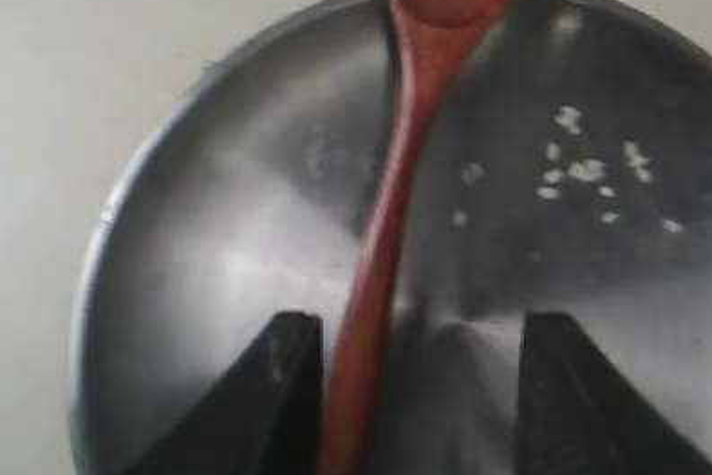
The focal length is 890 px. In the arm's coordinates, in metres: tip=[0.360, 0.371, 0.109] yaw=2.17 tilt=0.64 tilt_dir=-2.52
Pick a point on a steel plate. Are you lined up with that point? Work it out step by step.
Steel plate: at (606, 179)
Going straight down, the gripper lands at: (423, 388)
Offset right in the image ≈ 0.052 m
Offset up in the image ≈ 0.059 m
Image right, in the arm's axes = (cos(yaw), sin(yaw)) = (cos(2.17), sin(2.17)) = (-0.564, 0.826)
Image up, in the arm's axes = (-sin(yaw), cos(yaw)) = (-0.826, -0.564)
Move = offset right × image right + offset up × image up = 0.052 × (-0.564, 0.826) + 0.059 × (-0.826, -0.564) = (-0.078, 0.010) m
New position = tip + move = (0.360, 0.371) + (-0.078, 0.010) = (0.282, 0.381) m
Length of the move = √((-0.078)² + 0.010²) = 0.079 m
Lined up (within 0.02 m)? 0.079 ≥ 0.02, so no
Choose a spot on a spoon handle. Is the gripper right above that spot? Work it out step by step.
Spoon handle: at (356, 360)
Going straight down, the gripper lands at: (423, 388)
Offset right in the image ≈ -0.017 m
Offset up in the image ≈ 0.007 m
Image right, in the arm's axes = (cos(yaw), sin(yaw)) = (cos(2.17), sin(2.17)) = (-0.564, 0.826)
Image up, in the arm's axes = (-sin(yaw), cos(yaw)) = (-0.826, -0.564)
Move = offset right × image right + offset up × image up = -0.017 × (-0.564, 0.826) + 0.007 × (-0.826, -0.564) = (0.004, -0.018) m
New position = tip + move = (0.360, 0.371) + (0.004, -0.018) = (0.364, 0.353) m
Length of the move = √(0.004² + (-0.018)²) = 0.018 m
Lined up (within 0.02 m)? 0.018 < 0.02, so yes
